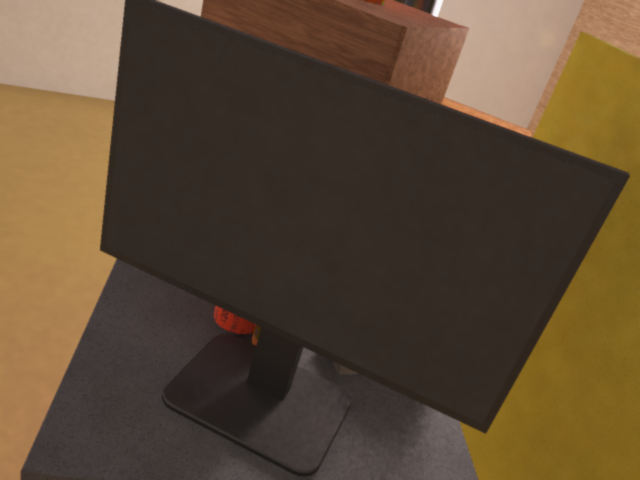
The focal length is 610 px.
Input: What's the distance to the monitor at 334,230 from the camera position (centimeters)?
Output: 66.6 centimeters.
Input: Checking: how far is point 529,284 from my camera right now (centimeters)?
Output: 61.0 centimeters.
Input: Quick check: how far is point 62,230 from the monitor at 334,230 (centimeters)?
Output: 206.0 centimeters.
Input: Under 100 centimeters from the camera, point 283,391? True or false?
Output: True.
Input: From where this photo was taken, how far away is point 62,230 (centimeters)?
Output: 243.8 centimeters.
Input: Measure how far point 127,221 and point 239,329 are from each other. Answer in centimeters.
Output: 24.1 centimeters.
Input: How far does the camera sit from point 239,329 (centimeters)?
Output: 90.3 centimeters.
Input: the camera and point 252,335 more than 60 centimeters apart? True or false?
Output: True.
